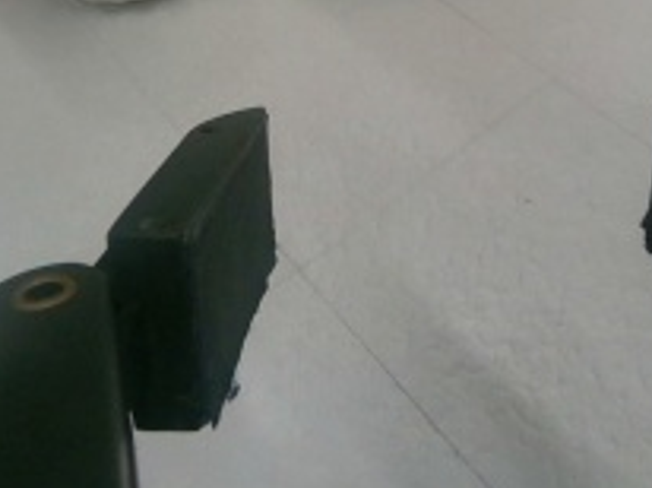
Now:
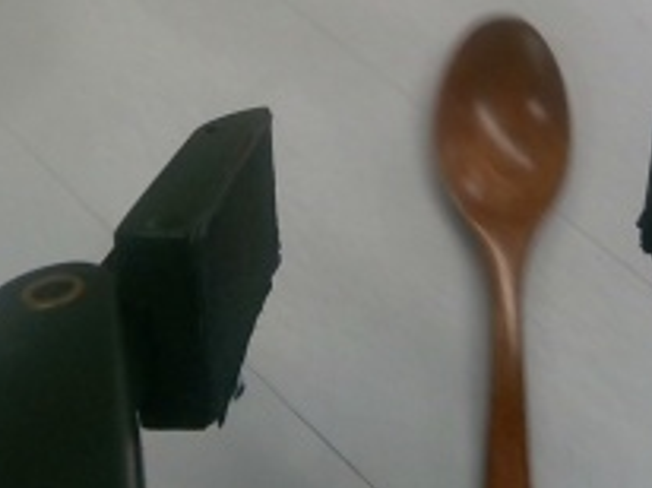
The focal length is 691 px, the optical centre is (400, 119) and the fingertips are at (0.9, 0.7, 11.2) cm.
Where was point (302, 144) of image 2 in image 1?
[507, 167]
